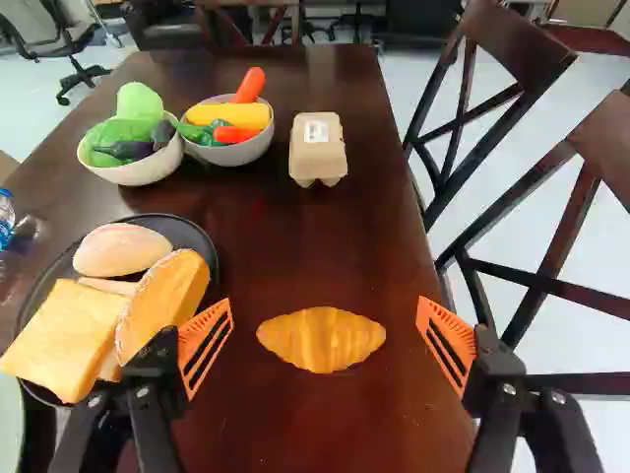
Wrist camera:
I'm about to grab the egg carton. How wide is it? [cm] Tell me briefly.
9 centimeters wide.
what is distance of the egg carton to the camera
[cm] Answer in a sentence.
The camera is 38 centimeters from the egg carton.
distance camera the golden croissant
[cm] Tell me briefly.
Looks like 24 centimeters.
